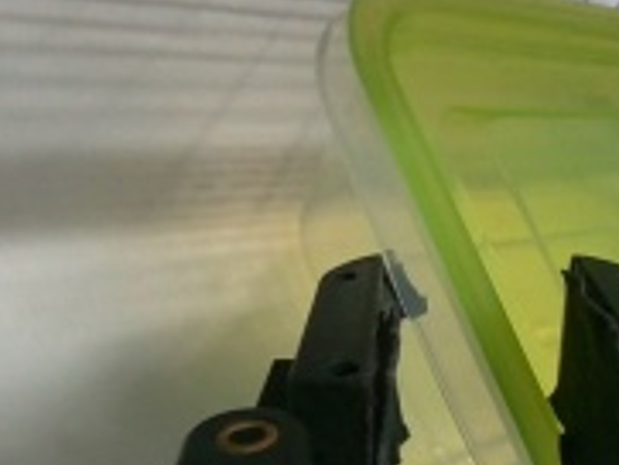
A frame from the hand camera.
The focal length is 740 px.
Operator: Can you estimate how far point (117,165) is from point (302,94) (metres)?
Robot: They're about 0.056 metres apart.
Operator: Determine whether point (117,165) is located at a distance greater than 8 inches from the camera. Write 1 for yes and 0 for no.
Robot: 0
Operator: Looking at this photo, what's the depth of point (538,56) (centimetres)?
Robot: Roughly 17.3 centimetres from the viewpoint.
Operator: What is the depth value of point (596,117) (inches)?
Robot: 7.1 inches, roughly.
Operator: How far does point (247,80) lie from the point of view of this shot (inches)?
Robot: Maybe 7.2 inches.
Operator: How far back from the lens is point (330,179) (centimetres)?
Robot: Roughly 17.4 centimetres from the viewpoint.
